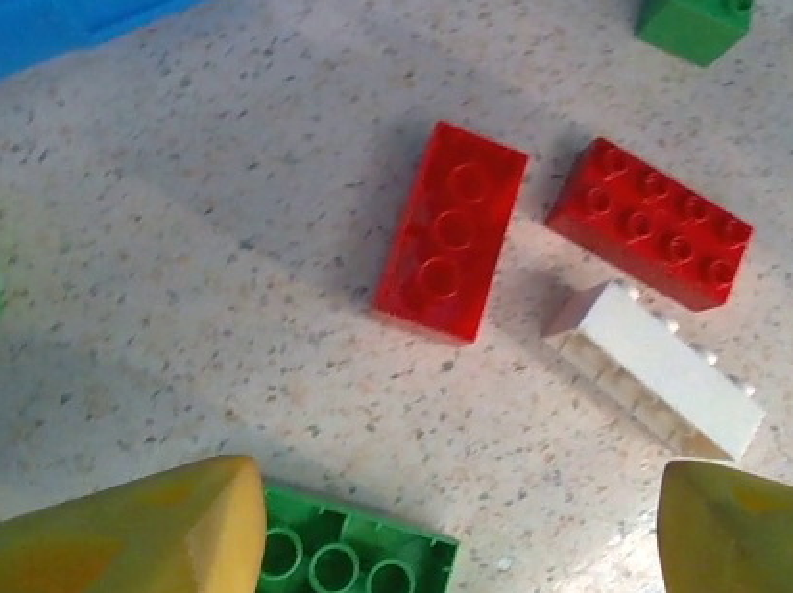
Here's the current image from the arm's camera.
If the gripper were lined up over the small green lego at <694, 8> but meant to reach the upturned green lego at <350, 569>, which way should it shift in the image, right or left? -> Left
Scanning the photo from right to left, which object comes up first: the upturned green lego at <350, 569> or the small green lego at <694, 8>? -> The small green lego
